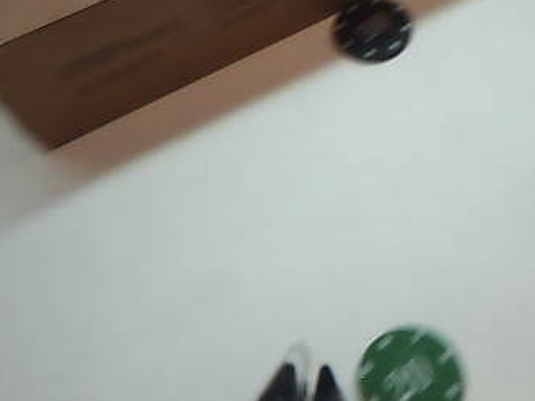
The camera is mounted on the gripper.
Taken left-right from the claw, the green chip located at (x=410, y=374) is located 2.1 cm right.
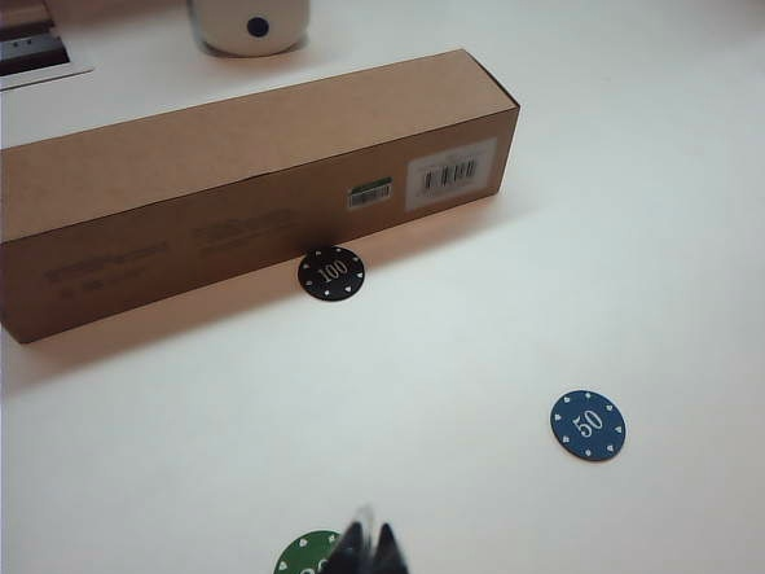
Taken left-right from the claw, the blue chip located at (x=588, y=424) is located 9.2 cm right.
